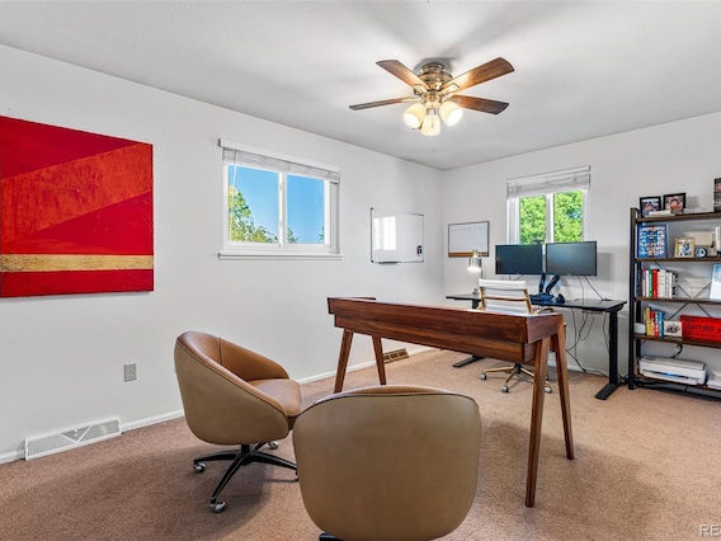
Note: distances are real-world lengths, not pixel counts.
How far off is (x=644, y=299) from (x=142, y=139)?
172 inches

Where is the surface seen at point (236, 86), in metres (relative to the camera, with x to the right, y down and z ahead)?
(-0.91, -1.35, 2.85)

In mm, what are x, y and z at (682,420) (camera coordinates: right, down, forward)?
(2373, 1109, 2711)

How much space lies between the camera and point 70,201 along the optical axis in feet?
8.40

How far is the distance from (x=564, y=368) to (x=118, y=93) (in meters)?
3.43

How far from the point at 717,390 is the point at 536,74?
9.81 ft

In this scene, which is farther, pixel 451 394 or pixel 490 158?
pixel 490 158

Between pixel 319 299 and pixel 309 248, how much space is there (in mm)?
531

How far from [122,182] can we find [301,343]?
2.01 m

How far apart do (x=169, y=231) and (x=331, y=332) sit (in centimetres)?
182

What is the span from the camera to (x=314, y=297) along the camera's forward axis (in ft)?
12.7

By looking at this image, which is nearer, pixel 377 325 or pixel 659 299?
pixel 377 325

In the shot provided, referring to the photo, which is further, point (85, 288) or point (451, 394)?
point (85, 288)

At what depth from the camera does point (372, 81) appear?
2.71 m

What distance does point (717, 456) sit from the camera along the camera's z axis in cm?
221

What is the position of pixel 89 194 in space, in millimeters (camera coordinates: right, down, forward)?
(-1814, -507, 2632)

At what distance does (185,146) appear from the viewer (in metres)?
3.07

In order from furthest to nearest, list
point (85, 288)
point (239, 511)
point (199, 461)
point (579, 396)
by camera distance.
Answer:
point (579, 396) → point (85, 288) → point (199, 461) → point (239, 511)

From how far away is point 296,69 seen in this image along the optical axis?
2559 millimetres

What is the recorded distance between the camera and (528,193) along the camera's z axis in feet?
14.5

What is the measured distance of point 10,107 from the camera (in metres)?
2.39

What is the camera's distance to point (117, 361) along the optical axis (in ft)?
9.07

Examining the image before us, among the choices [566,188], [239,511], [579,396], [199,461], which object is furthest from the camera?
[566,188]
